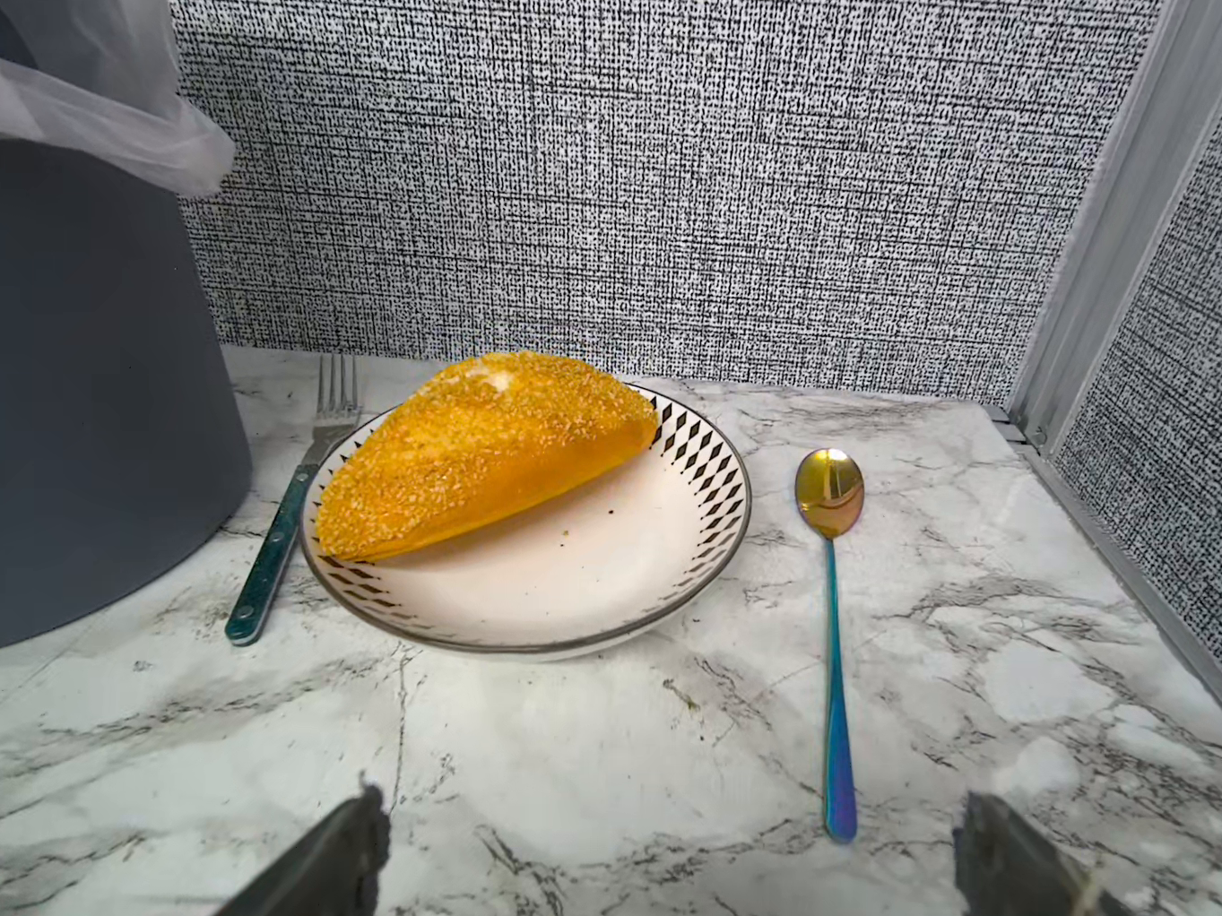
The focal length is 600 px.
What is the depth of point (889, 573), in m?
0.314
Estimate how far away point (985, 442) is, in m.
0.426
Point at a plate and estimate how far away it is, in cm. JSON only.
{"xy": [580, 579], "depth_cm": 28.7}
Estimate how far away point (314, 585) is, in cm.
28.2
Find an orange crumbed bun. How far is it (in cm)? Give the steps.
Position in the image: (475, 455)
Edges: (321, 505), (624, 384)
Apparent size = √((624 − 321)² + (505 − 384)²) = 326 px
Real size ≈ 14.4 cm
Distance = focal length × real size / apparent size = 600 × 14.4 / 326 = 26.5 cm
